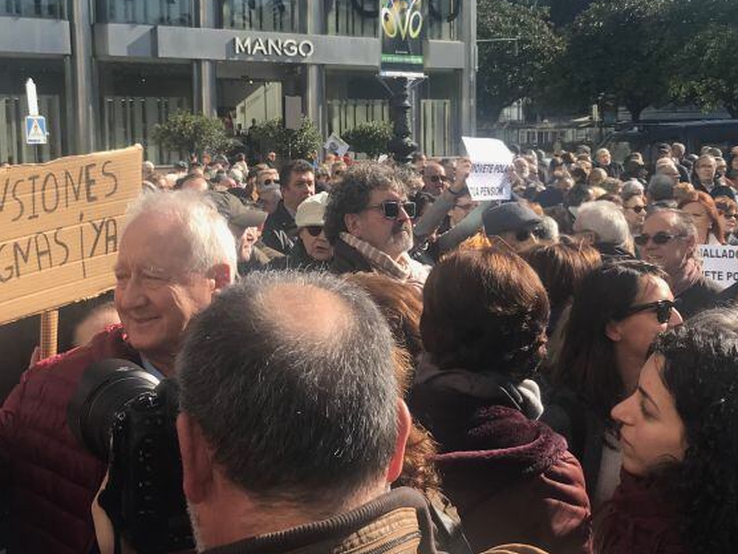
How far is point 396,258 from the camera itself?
17.0 feet

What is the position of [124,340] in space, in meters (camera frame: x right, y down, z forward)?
(-0.60, 0.16, 2.74)

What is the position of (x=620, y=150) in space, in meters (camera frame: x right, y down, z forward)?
(6.58, -3.31, 30.17)

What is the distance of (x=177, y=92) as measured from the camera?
3934cm

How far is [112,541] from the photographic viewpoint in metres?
1.69

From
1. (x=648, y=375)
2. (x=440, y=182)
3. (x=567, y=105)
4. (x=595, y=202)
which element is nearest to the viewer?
(x=648, y=375)

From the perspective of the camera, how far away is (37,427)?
8.52 feet

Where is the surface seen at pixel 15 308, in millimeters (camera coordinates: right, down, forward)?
(-1080, 97, 3418)

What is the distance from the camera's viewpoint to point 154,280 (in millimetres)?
2725

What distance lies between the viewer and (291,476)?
1501 millimetres

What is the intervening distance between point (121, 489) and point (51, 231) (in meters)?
2.10

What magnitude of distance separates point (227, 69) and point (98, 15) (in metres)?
5.92

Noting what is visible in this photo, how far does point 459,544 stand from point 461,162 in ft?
34.1

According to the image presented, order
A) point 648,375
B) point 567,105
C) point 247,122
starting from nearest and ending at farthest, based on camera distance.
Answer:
point 648,375, point 247,122, point 567,105

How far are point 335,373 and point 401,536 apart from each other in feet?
0.76

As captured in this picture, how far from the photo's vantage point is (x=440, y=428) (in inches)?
116

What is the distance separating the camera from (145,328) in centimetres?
268

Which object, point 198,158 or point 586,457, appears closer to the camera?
point 586,457

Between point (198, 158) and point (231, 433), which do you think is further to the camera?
point (198, 158)

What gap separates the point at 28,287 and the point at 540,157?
22.0 metres

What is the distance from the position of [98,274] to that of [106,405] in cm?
194

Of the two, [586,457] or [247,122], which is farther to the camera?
[247,122]

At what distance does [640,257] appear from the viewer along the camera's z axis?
6294 mm
